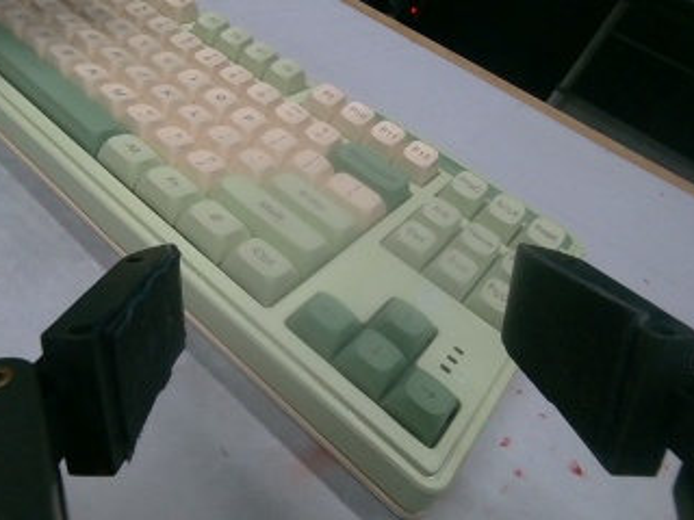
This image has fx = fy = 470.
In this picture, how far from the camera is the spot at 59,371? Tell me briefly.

Roughly 0.063 m from the viewpoint.

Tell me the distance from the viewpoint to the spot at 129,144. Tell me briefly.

About 0.175 m from the camera.

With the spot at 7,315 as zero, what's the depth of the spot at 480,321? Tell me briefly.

by 0.033 m

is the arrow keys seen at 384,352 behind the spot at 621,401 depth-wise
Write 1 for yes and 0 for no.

1

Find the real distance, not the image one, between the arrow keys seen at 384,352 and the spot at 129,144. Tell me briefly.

It comes to 0.124 m.

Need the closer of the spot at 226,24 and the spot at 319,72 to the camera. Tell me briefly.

The closer one is the spot at 226,24.

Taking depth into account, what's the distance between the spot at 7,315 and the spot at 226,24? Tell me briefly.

Around 0.193 m, point to point.

